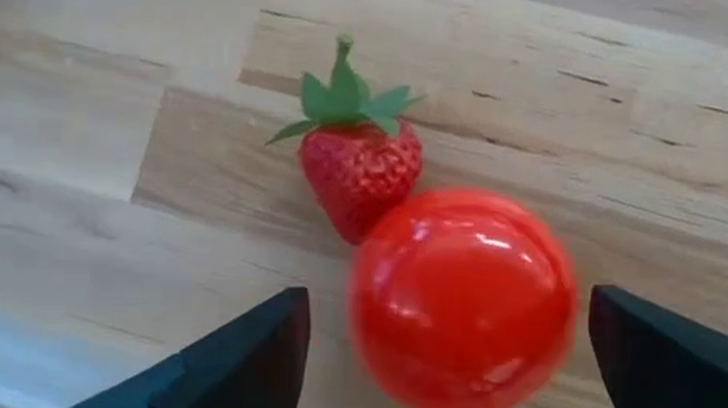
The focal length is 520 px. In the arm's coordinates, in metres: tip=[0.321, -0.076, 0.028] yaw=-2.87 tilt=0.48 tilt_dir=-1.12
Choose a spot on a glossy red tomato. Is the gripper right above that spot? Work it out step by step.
Glossy red tomato: at (463, 303)
Spot straight below the gripper: (457, 307)
Gap right in the picture ≈ 0.001 m
Gap up in the picture ≈ 0.001 m
Picture right, in the arm's axes = (cos(yaw), sin(yaw)) = (cos(-2.87), sin(-2.87)) = (-0.963, -0.268)
Picture up, in the arm's axes = (-sin(yaw), cos(yaw)) = (0.268, -0.963)
Move = gap right × picture right + gap up × picture up = 0.001 × (-0.963, -0.268) + 0.001 × (0.268, -0.963) = (-0.001, -0.001) m
Target = tip + move = (0.321, -0.076) + (-0.001, -0.001) = (0.320, -0.077) m
Length of the move = √((-0.001)² + (-0.001)²) = 0.001 m
Lined up (within 0.02 m)? 0.001 < 0.02, so yes
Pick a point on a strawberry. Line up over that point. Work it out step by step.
Strawberry: at (360, 170)
Spot straight below the gripper: (457, 307)
Gap right in the picture ≈ -0.022 m
Gap up in the picture ≈ 0.031 m
Picture right, in the arm's axes = (cos(yaw), sin(yaw)) = (cos(-2.87), sin(-2.87)) = (-0.963, -0.268)
Picture up, in the arm's axes = (-sin(yaw), cos(yaw)) = (0.268, -0.963)
Move = gap right × picture right + gap up × picture up = -0.022 × (-0.963, -0.268) + 0.031 × (0.268, -0.963) = (0.029, -0.024) m
Target = tip + move = (0.321, -0.076) + (0.029, -0.024) = (0.350, -0.100) m
Length of the move = √(0.029² + (-0.024)²) = 0.038 m
Already lined up (within 0.02 m)? 0.038 ≥ 0.02, so no
